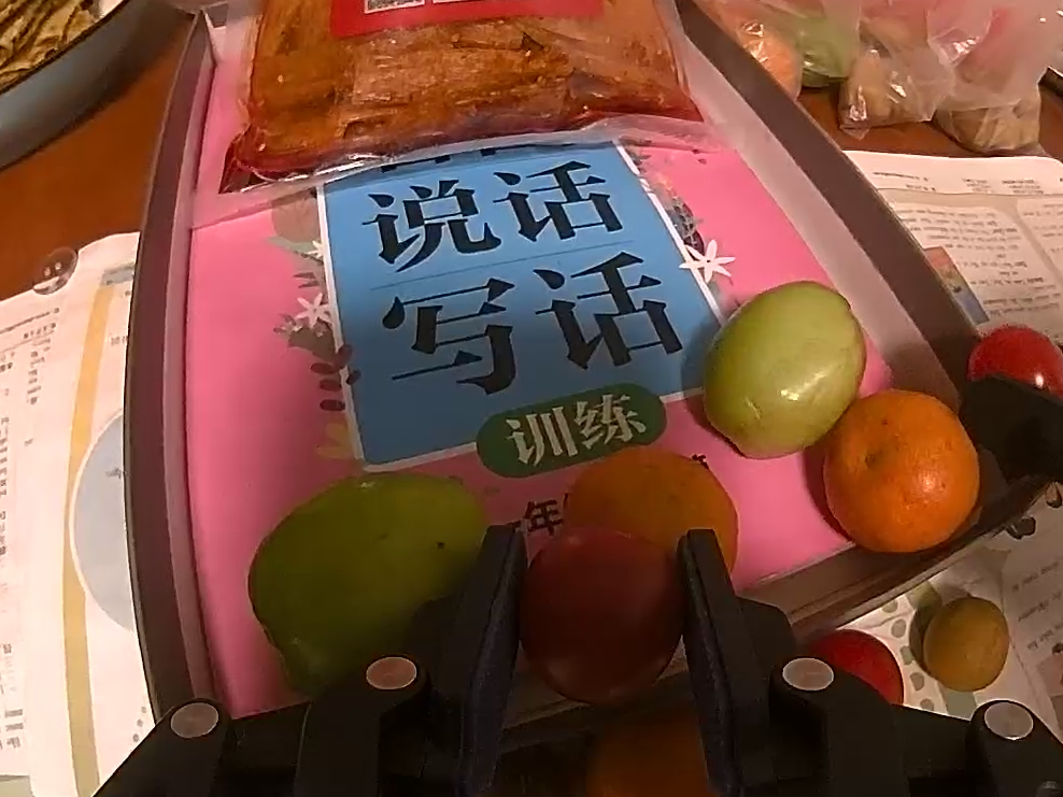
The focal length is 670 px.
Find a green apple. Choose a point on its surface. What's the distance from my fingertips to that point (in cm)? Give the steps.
Where the fingertips would meet: at (607, 548), depth ≈ 13.1 cm
Green apple: at (783, 367), depth ≈ 15.5 cm
Forward = object depth - fingertip depth = 15.5 - 13.1 = 2.4 cm
Right of the fingertips ≈ 4.2 cm
Down from the fingertips ≈ -3.7 cm
Distance = √(forward² + right² + down²) = √(2.4² + 4.2² + (-3.7)²) = 6.1 cm
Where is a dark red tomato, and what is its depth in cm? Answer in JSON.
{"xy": [603, 614], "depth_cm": 10.1}
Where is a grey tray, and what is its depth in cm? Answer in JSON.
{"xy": [151, 329], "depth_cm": 14.5}
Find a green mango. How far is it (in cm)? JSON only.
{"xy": [364, 566], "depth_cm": 10.9}
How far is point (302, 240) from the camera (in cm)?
19.5
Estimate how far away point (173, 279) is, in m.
0.168
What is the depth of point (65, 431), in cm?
15.3
